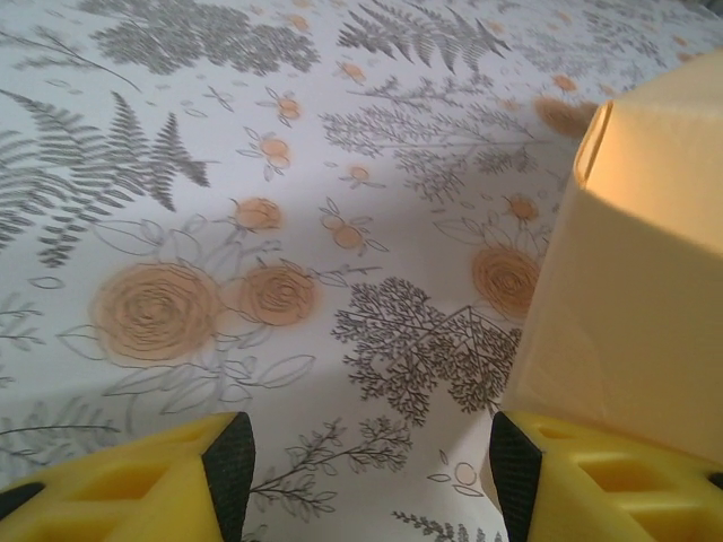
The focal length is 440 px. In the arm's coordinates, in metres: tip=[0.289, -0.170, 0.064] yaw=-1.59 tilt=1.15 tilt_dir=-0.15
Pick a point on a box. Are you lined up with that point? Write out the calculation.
Box: at (644, 282)
Where the gripper would land, going straight down: (327, 487)
Error right in the picture ≈ 0.034 m
Error up in the picture ≈ 0.012 m
Picture right, in the arm's axes = (cos(yaw), sin(yaw)) = (cos(-1.59), sin(-1.59)) = (-0.019, -1.000)
Picture up, in the arm's axes = (-sin(yaw), cos(yaw)) = (1.000, -0.019)
Move = error right × picture right + error up × picture up = 0.034 × (-0.019, -1.000) + 0.012 × (1.000, -0.019) = (0.011, -0.034) m
Target = tip + move = (0.289, -0.170) + (0.011, -0.034) = (0.300, -0.204) m
Length of the move = √(0.011² + (-0.034)²) = 0.036 m
Lined up (within 0.02 m)? 0.036 ≥ 0.02, so no
